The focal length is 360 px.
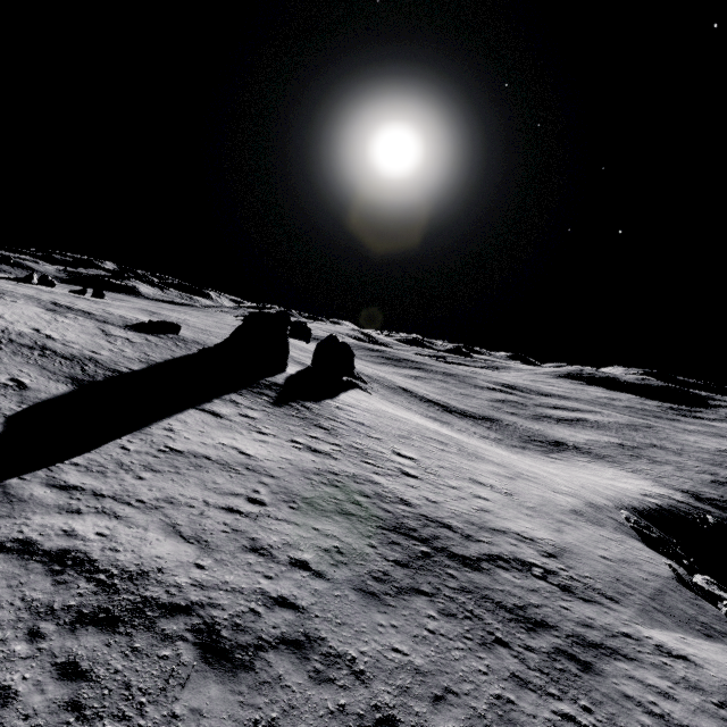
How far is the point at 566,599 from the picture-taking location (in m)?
11.9

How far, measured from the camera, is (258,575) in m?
9.57

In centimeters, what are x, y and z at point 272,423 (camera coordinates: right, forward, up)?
(-549, 2181, -358)

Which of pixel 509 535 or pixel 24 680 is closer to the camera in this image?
pixel 24 680

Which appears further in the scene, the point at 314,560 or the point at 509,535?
the point at 509,535

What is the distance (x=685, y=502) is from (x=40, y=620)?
65096 millimetres

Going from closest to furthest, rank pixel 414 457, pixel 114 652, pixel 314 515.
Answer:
pixel 114 652 → pixel 314 515 → pixel 414 457

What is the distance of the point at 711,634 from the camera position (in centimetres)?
1258

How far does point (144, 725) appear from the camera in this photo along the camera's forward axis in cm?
583

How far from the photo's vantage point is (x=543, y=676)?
8.75 meters

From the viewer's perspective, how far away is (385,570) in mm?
11047

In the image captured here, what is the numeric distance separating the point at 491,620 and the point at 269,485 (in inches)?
342

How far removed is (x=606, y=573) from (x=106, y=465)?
1939 centimetres

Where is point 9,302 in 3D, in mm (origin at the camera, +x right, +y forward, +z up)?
(-29234, 30031, 5021)

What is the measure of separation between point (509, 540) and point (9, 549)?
1587cm

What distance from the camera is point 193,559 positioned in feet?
31.3

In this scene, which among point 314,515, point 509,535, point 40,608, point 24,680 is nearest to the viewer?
point 24,680

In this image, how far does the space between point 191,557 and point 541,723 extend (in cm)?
884

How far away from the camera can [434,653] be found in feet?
28.2

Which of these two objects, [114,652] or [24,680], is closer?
[24,680]

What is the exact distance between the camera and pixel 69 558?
8.64 m

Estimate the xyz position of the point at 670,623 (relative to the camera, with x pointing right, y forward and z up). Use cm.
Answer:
(1046, 1238, -884)

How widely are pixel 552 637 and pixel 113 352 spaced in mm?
29549
